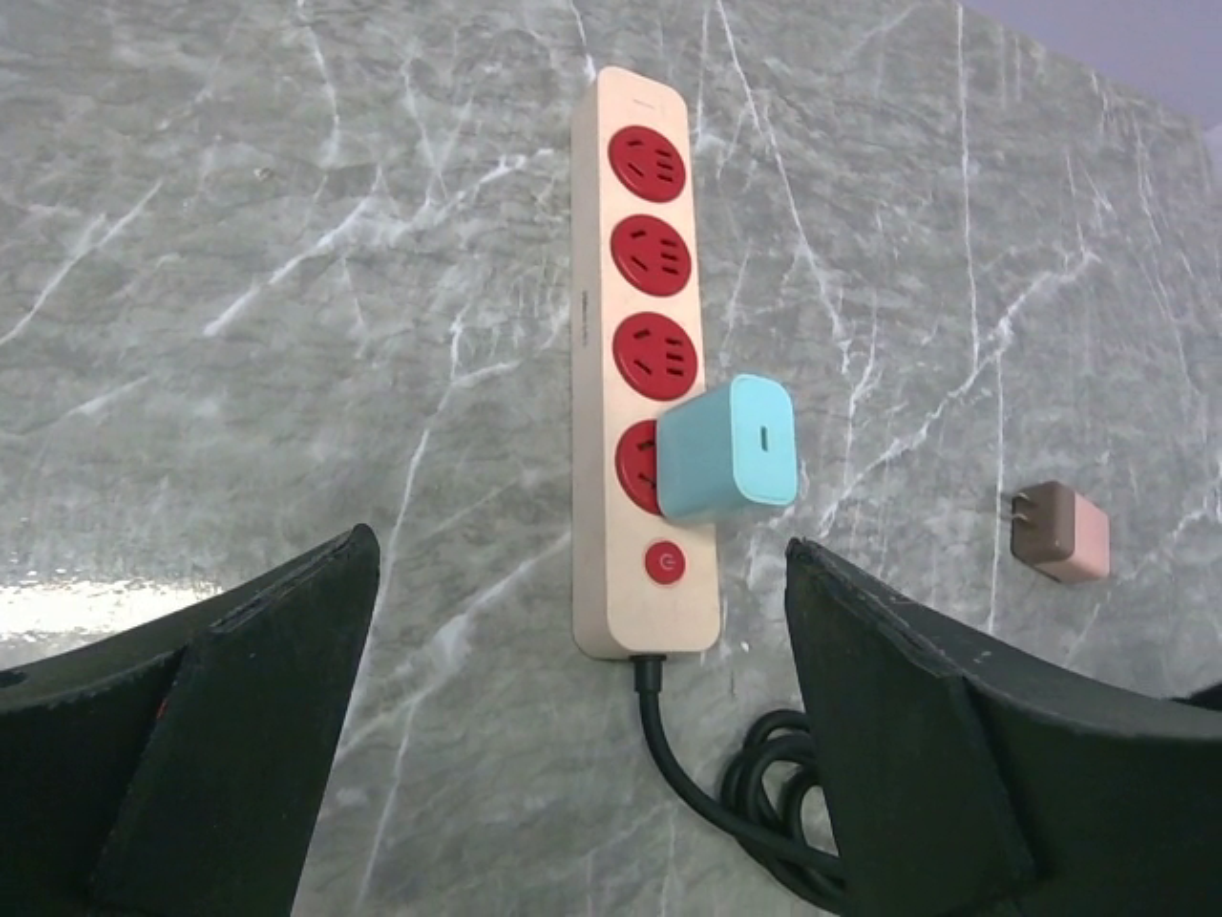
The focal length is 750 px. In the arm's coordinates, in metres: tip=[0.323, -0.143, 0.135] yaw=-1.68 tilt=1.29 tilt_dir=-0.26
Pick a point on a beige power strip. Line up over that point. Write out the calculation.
Beige power strip: pixel (648, 365)
Where the gripper would land: (427, 632)
Gap right in the picture ~ 0.065 m
Gap up in the picture ~ 0.101 m
Picture right, in the arm's axes = (cos(yaw), sin(yaw)) = (cos(-1.68), sin(-1.68)) = (-0.109, -0.994)
Picture up, in the arm's axes = (-sin(yaw), cos(yaw)) = (0.994, -0.109)
Move = gap right * picture right + gap up * picture up = 0.065 * (-0.109, -0.994) + 0.101 * (0.994, -0.109) = (0.093, -0.076) m
Goal = tip + move = (0.323, -0.143) + (0.093, -0.076) = (0.416, -0.219) m
Length of the move = sqrt(0.093**2 + (-0.076)**2) = 0.120 m
Already lined up (within 0.02 m)? 0.120 >= 0.02, so no
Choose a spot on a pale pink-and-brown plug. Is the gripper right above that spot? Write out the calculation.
Pale pink-and-brown plug: pixel (1060, 533)
Where the gripper would land: (427, 632)
Gap right in the picture ~ 0.306 m
Gap up in the picture ~ 0.070 m
Picture right, in the arm's axes = (cos(yaw), sin(yaw)) = (cos(-1.68), sin(-1.68)) = (-0.109, -0.994)
Picture up, in the arm's axes = (-sin(yaw), cos(yaw)) = (0.994, -0.109)
Move = gap right * picture right + gap up * picture up = 0.306 * (-0.109, -0.994) + 0.070 * (0.994, -0.109) = (0.036, -0.312) m
Goal = tip + move = (0.323, -0.143) + (0.036, -0.312) = (0.359, -0.455) m
Length of the move = sqrt(0.036**2 + (-0.312)**2) = 0.314 m
Lined up (within 0.02 m)? 0.314 >= 0.02, so no
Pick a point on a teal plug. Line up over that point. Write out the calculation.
Teal plug: pixel (726, 449)
Where the gripper would land: (427, 632)
Gap right in the picture ~ 0.071 m
Gap up in the picture ~ 0.053 m
Picture right, in the arm's axes = (cos(yaw), sin(yaw)) = (cos(-1.68), sin(-1.68)) = (-0.109, -0.994)
Picture up, in the arm's axes = (-sin(yaw), cos(yaw)) = (0.994, -0.109)
Move = gap right * picture right + gap up * picture up = 0.071 * (-0.109, -0.994) + 0.053 * (0.994, -0.109) = (0.045, -0.076) m
Goal = tip + move = (0.323, -0.143) + (0.045, -0.076) = (0.368, -0.219) m
Length of the move = sqrt(0.045**2 + (-0.076)**2) = 0.088 m
Already lined up (within 0.02 m)? 0.088 >= 0.02, so no
